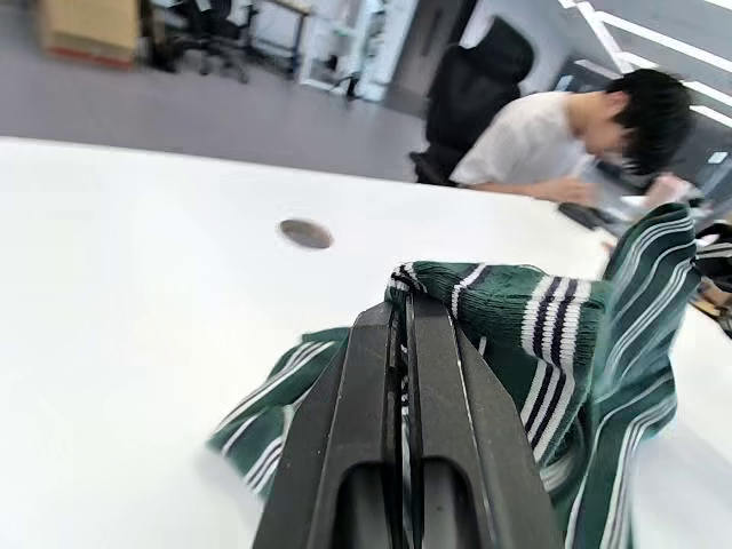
> please estimate depth for the point at (482, 297)
Reply in plain English.
The image puts the point at (482, 297) at a depth of 8.3 cm.
> depth of the point at (201, 466) relative to the point at (485, 300), how much more
Reply in plain English.
Depth-wise, the point at (201, 466) exceeds the point at (485, 300) by 9.0 cm.
> Estimate how far the point at (451, 320) lies from the point at (482, 297) in the physical scene. Reply in plain English.
The vector from the point at (482, 297) to the point at (451, 320) has a length of 1.2 cm.
> Who is nearer to the camera, the point at (558, 193) or the point at (517, 347)? Reply in plain English.
Of the point at (558, 193) and the point at (517, 347), the camera is closer to the point at (517, 347).
> Checking: how far is the point at (451, 320) from my camera right now? Reply in plain English.
The estimated depth of the point at (451, 320) from the camera is 7.5 cm.
> More than 4 cm between the camera and the point at (586, 381)?
yes
> How distant is the point at (201, 466) from the point at (586, 381)? Reply in plain English.
A string stretched from the point at (586, 381) to the point at (201, 466) would measure 17.6 cm.
